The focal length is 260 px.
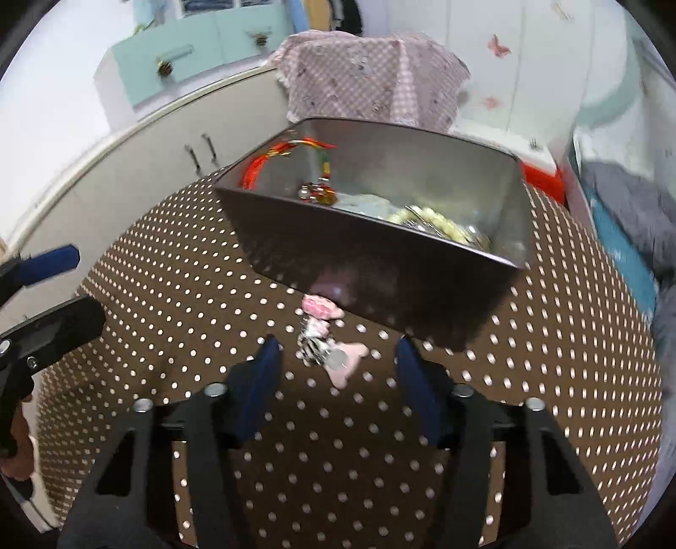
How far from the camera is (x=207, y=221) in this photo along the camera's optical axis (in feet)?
0.669

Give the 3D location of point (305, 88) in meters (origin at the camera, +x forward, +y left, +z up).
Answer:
(0.792, 0.115, 0.702)

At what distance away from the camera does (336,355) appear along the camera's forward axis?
0.384 ft

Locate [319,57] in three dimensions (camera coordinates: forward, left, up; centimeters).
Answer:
(67.4, 6.0, 75.9)

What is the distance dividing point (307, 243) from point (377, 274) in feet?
0.106

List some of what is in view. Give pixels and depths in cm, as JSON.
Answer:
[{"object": "dark metal tin", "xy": [380, 287], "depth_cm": 10.9}, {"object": "dotted brown tablecloth", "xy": [168, 338], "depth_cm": 13.7}]

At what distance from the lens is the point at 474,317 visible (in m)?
0.092

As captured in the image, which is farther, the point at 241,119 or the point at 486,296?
the point at 241,119

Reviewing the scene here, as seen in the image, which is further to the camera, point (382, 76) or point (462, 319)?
point (382, 76)

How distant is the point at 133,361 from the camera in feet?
0.411

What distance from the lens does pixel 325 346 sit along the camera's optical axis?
120 millimetres

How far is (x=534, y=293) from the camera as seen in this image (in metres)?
0.128

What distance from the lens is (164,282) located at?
0.165 metres

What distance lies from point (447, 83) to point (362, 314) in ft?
3.960

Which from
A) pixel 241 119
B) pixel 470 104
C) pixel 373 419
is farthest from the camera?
pixel 470 104

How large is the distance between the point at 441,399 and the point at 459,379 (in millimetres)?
44

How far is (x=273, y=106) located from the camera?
0.793 metres

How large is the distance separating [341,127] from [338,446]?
0.180 metres
